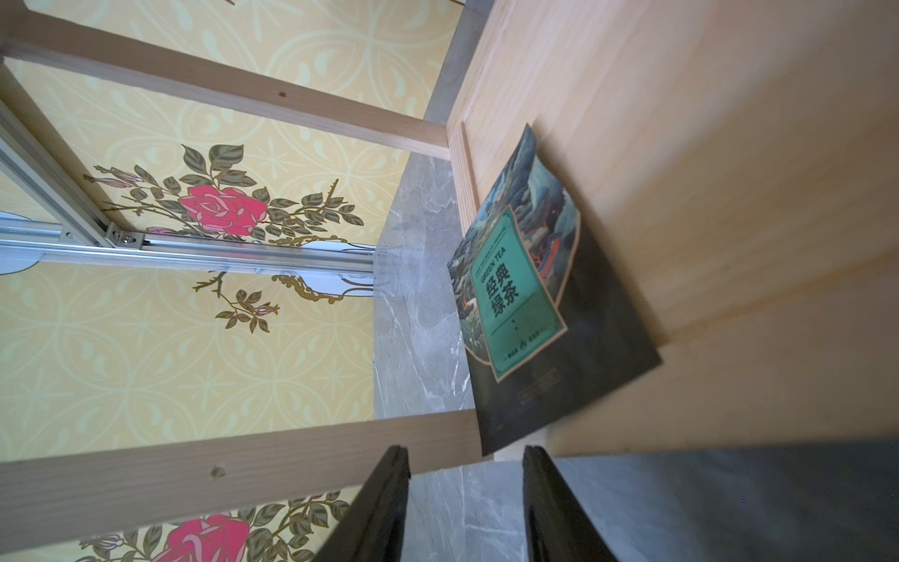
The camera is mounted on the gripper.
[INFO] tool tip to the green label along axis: 3 centimetres
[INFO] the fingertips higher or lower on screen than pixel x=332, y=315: lower
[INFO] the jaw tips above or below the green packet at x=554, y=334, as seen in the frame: below
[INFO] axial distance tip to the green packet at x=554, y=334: 2 centimetres
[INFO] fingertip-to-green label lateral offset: 2 centimetres to the right
